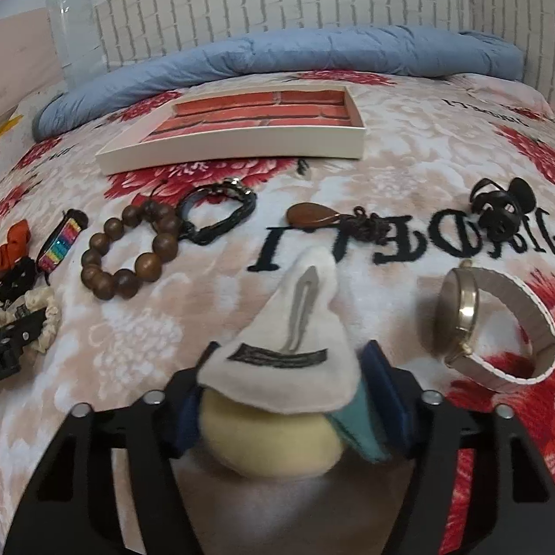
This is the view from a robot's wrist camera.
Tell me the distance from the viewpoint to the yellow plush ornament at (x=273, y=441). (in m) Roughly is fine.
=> Approximately 0.07 m.
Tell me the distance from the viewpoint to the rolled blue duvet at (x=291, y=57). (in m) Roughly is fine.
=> Approximately 0.62 m.
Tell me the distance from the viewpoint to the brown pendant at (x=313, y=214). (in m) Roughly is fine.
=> Approximately 0.19 m.
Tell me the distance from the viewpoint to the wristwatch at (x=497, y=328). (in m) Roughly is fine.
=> Approximately 0.12 m.
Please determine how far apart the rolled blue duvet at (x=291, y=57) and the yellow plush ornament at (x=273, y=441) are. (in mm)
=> Approximately 897 mm.
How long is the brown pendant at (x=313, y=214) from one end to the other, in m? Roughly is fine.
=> Approximately 0.04 m.
